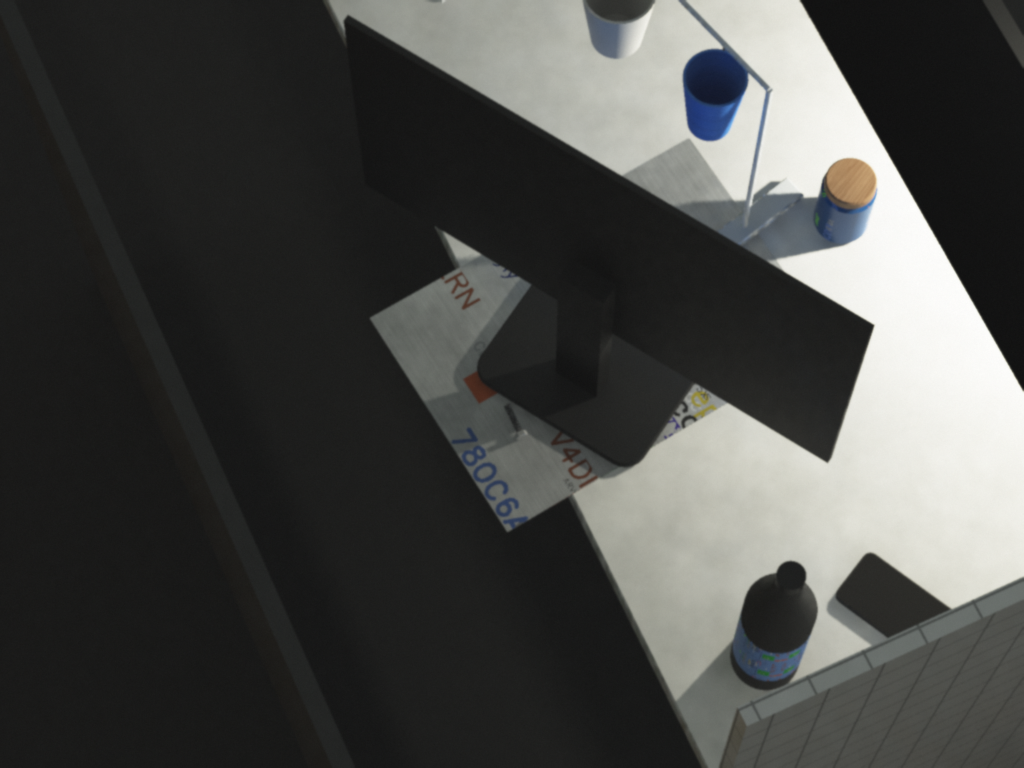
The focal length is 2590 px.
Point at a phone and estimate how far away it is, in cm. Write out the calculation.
Pixel: (886, 597)
Endpoints: (873, 627), (909, 578)
Size in the image = sqrt((909 - 873)^2 + (627 - 578)^2) = 61 px
True size ≈ 6.9 cm
Distance = focal length * true size / size in the image = 2590 * 6.9 / 61 = 293.0 cm
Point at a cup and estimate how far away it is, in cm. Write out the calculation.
Pixel: (713, 93)
Endpoints: (693, 134), (726, 51)
Size in the image = sqrt((726 - 693)^2 + (134 - 51)^2) = 89 px
True size ≈ 9.9 cm
Distance = focal length * true size / size in the image = 2590 * 9.9 / 89 = 288.1 cm
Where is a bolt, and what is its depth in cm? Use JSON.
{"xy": [515, 423], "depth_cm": 290.7}
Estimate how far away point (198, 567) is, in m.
3.79
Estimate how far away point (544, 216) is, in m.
2.64
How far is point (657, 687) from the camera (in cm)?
371.6
